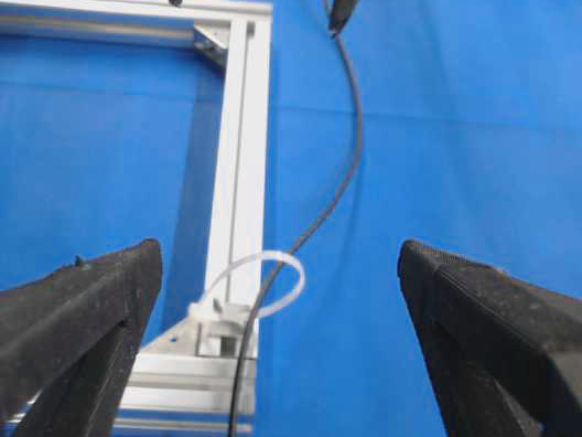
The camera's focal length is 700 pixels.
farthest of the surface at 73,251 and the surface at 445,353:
The surface at 73,251
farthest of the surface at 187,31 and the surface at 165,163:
The surface at 187,31
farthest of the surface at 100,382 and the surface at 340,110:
The surface at 340,110
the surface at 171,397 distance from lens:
329 mm
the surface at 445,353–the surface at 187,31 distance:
466 mm
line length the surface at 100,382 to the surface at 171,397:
212 mm
